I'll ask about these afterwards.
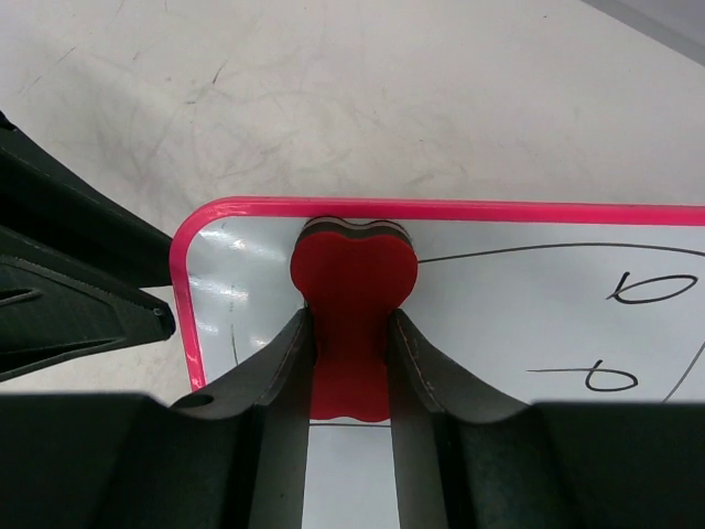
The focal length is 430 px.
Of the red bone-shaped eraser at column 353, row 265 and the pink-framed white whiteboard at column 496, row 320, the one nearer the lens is the red bone-shaped eraser.
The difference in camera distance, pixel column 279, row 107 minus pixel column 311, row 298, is 8.4 in.
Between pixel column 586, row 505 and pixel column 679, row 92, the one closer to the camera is pixel column 586, row 505.
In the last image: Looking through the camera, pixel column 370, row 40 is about 14.2 in away.
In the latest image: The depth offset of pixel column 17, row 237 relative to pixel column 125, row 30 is -9.8 in.
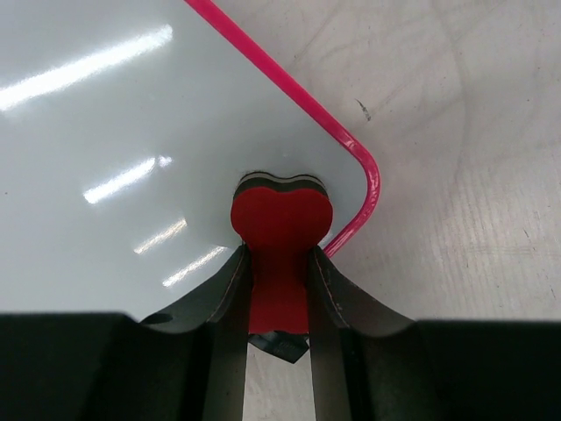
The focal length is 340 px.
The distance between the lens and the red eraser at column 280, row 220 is 5.3 in.
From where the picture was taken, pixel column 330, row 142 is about 5.6 in away.
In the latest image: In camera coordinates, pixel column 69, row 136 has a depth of 4.9 in.
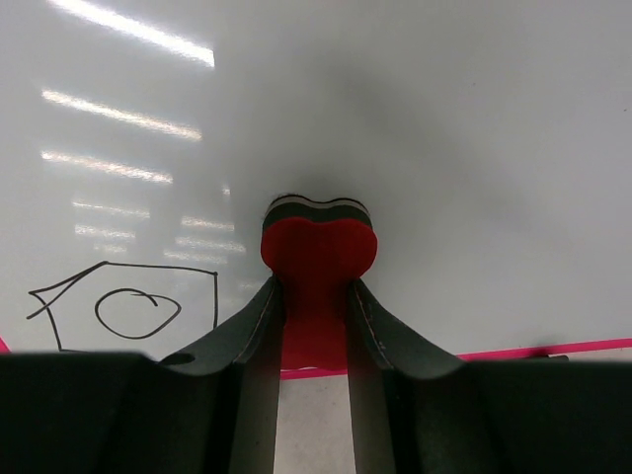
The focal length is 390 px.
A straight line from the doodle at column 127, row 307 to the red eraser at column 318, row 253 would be 3.3 in long.
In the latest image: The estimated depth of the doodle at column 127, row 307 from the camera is 6.2 in.
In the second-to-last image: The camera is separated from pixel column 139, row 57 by 4.6 in.
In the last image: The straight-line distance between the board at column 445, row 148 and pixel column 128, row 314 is 5.5 in.
